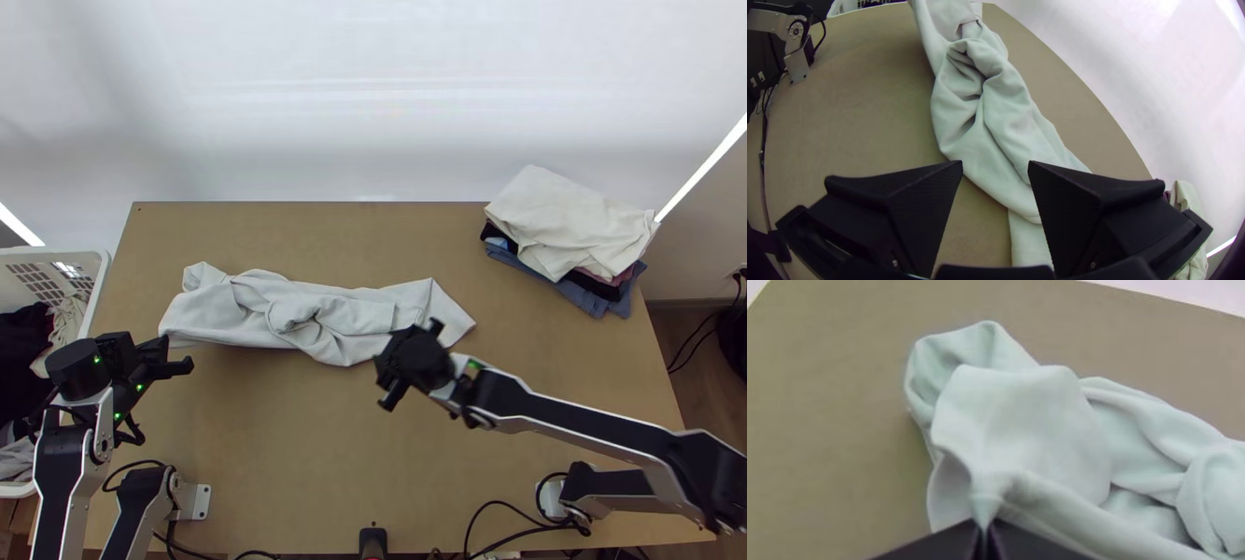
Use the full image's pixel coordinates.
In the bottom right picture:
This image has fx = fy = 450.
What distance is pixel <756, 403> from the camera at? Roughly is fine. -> around 33 cm
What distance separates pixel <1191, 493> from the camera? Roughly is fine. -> around 26 cm
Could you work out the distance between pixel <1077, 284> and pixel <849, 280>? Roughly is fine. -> around 27 cm
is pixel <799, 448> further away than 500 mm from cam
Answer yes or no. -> no
